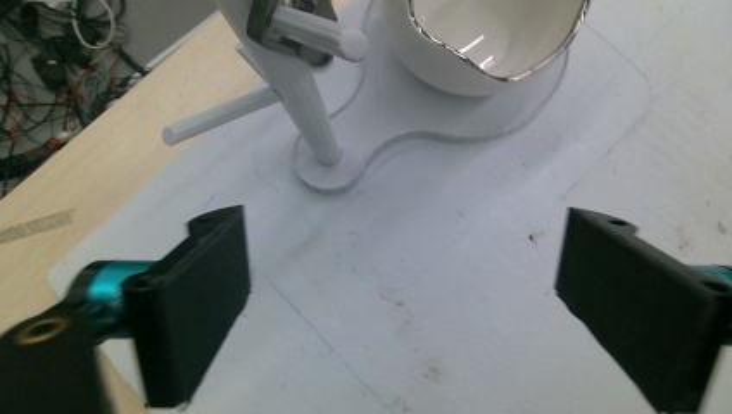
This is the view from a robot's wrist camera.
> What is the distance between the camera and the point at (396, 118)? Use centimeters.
29.2 cm.
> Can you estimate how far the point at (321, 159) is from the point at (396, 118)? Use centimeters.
6.8 cm.
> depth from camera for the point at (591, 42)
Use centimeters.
31.3 cm.
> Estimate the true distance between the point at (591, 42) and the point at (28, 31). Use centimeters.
138.3 cm.
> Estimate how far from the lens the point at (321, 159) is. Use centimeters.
27.3 cm.
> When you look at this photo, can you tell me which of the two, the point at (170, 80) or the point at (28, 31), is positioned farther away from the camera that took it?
The point at (28, 31).
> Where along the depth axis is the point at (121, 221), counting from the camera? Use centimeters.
30.0 cm.
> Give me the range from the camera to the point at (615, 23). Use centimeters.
31.5 cm.
